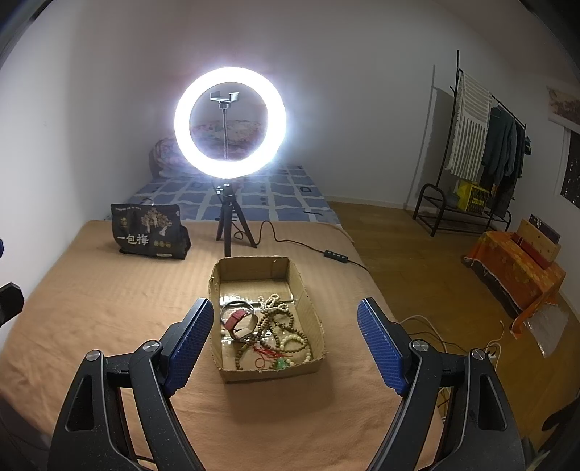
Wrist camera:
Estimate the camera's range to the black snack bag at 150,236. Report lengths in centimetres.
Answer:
51.7 cm
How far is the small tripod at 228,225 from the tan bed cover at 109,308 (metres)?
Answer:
0.360 m
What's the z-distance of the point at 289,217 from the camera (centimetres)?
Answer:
84.3 cm
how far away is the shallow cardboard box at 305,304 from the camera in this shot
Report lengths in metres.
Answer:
0.406 m
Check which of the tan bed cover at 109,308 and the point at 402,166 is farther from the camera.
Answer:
The point at 402,166
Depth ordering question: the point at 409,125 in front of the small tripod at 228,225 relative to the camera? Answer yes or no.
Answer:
No
